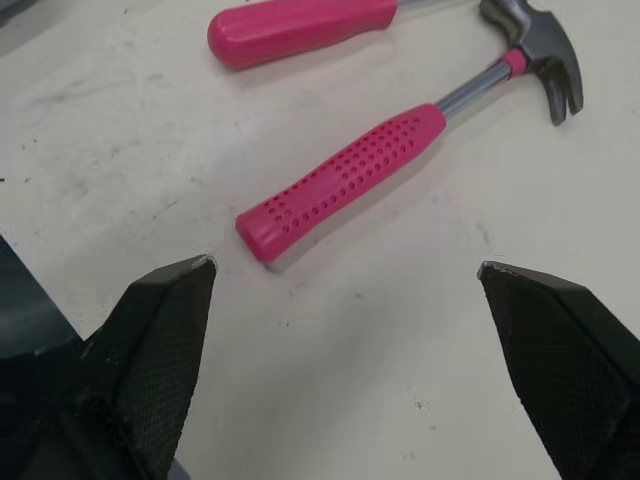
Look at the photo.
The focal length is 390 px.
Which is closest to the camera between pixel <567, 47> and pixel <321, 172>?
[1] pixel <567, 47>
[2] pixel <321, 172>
2
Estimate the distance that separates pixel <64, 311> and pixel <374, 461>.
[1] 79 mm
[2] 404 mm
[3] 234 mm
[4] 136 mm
4
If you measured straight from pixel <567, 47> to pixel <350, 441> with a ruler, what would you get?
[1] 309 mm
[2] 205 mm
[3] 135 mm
2
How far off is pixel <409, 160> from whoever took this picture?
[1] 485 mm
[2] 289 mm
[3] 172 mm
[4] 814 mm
3
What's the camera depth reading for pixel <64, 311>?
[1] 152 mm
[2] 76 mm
1
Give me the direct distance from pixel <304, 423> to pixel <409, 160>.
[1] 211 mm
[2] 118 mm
2
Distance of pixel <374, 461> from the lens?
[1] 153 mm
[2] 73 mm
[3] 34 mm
1
